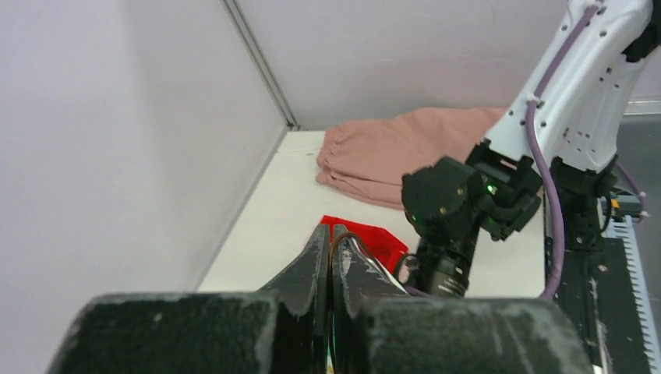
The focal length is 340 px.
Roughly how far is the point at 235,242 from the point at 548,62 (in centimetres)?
73.9

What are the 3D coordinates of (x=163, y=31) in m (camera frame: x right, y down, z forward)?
(-0.364, -0.330, 0.703)

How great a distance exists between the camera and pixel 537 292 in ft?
1.84

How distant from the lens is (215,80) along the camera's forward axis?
839mm

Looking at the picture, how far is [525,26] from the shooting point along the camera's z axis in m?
0.70

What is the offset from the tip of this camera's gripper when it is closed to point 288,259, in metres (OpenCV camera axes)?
(-0.104, 0.143, 0.612)

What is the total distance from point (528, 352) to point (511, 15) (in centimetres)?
83.7

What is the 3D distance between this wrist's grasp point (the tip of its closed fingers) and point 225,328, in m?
0.12

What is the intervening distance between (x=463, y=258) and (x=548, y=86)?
0.19 m

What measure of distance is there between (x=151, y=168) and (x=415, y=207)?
0.61 m

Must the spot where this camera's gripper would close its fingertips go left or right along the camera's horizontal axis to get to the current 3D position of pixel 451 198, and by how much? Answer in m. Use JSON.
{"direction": "right", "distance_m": 0.099}

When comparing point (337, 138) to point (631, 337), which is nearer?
point (631, 337)

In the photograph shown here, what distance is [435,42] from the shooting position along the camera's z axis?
78.7 cm

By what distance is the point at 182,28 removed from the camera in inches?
29.40

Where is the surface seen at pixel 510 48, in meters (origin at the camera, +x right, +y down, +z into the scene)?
(0.390, -0.311, 0.745)

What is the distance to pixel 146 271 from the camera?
69.6 cm

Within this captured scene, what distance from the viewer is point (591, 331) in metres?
0.50

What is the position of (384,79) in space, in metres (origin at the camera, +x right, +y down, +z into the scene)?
(0.131, -0.294, 0.906)

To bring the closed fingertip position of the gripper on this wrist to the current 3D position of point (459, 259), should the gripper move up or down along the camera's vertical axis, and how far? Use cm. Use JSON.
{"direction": "down", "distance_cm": 4.8}

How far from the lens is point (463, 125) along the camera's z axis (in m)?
0.84

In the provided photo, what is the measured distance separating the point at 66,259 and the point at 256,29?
692mm

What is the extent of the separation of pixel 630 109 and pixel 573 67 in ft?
1.94

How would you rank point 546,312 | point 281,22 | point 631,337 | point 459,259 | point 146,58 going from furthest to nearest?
point 281,22 → point 146,58 → point 631,337 → point 459,259 → point 546,312

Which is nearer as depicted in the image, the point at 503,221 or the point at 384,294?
the point at 384,294

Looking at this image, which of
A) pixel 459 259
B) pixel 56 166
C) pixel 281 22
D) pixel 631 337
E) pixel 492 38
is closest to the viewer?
pixel 459 259

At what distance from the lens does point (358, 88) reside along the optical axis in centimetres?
95.7

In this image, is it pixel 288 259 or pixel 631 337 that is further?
pixel 288 259
